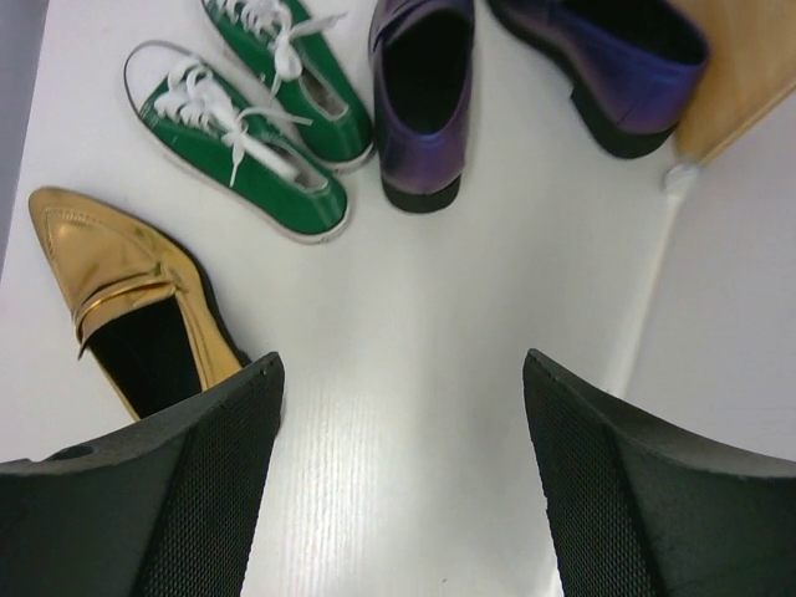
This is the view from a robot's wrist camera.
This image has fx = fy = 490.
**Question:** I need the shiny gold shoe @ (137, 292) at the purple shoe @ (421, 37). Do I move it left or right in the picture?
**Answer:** Right

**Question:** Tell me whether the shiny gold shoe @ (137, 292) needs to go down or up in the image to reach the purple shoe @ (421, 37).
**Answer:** Up

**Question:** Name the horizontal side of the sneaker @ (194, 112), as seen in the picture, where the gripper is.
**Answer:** Right

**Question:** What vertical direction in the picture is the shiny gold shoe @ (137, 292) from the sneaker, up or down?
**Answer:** Down

